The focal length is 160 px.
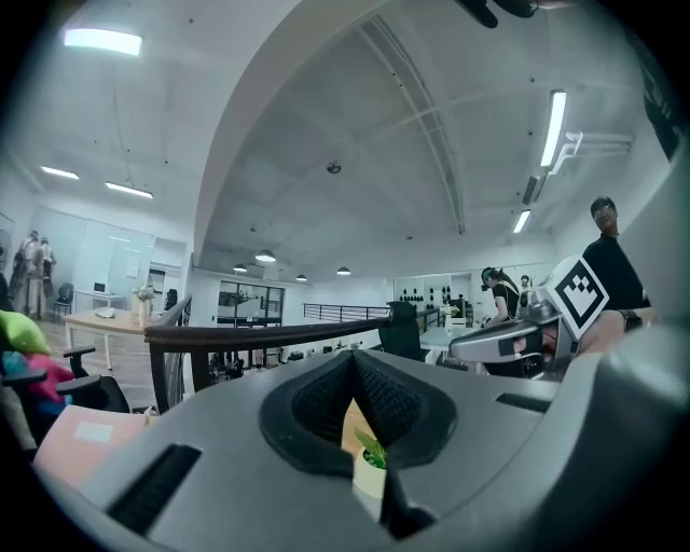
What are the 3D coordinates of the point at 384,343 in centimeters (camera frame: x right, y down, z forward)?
(24.4, 48.4, 104.4)

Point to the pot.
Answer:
(371, 463)

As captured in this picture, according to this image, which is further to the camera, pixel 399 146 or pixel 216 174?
pixel 399 146

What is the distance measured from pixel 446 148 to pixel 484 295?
4.54 metres

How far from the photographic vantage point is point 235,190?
3.16 m

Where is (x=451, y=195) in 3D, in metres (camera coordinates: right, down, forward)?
(2.248, -1.684, 3.032)

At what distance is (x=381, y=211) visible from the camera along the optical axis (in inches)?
166.72

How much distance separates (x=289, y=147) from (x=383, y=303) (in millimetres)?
5744

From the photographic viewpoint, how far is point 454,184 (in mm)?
2695

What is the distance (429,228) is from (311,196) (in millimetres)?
3766

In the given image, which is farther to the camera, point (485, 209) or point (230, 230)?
point (230, 230)

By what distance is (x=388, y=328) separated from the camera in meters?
1.10

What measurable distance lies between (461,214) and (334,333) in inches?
175.64

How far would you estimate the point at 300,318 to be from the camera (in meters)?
7.89

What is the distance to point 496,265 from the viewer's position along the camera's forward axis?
13.296 feet

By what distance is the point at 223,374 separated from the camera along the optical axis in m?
5.15

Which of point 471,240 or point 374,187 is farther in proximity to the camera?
point 471,240

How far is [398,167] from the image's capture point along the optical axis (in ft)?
8.76
